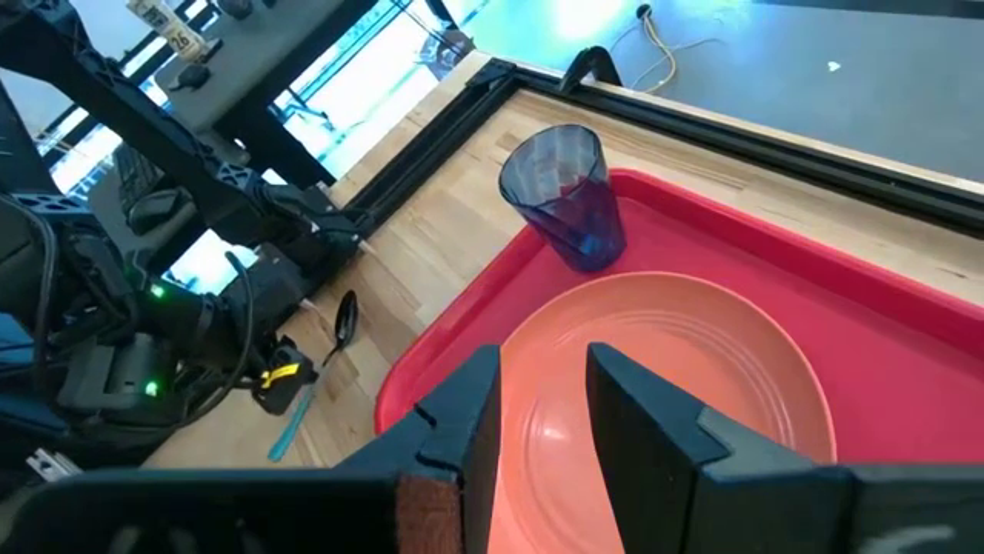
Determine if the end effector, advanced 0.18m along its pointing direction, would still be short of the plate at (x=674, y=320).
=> Yes
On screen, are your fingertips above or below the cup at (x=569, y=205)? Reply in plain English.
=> In the photo, the fingertips are below the cup at (x=569, y=205).
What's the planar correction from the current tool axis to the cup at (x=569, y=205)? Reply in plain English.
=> It's 0.042m to the right and 0.028m down.
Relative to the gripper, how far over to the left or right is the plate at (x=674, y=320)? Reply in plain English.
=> Should be 0.127m to the right.
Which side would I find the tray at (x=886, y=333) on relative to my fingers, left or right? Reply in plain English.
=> Confirmed: right.
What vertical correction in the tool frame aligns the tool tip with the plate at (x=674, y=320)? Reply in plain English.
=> It's 0.116m down in the gripper's frame.
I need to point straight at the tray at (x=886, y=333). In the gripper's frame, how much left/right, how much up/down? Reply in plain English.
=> You'd move 0.247m to the right and 0.095m down.
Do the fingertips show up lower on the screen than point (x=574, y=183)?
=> Yes.
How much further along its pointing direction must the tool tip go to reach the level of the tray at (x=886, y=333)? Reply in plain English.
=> 0.201m.
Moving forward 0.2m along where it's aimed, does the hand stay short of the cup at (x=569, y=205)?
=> Yes
